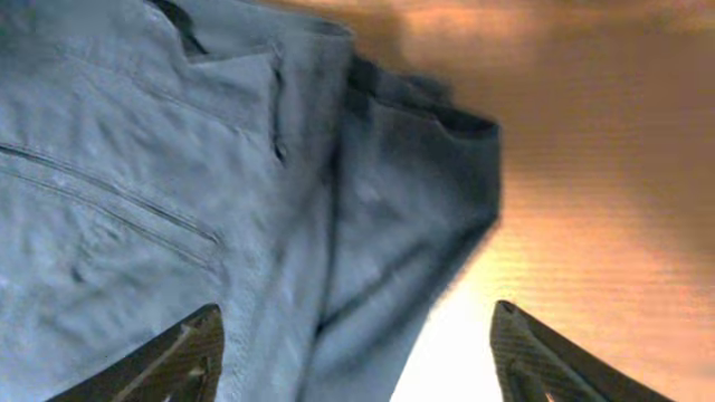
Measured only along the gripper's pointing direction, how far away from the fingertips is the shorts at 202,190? Ignoring sideways offset, the shorts at 202,190 are ahead of the fingertips along the tool axis by 0.119 m.
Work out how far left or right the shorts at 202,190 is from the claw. The lateral move that lines the hand up with the shorts at 202,190 is 0.088 m to the left.
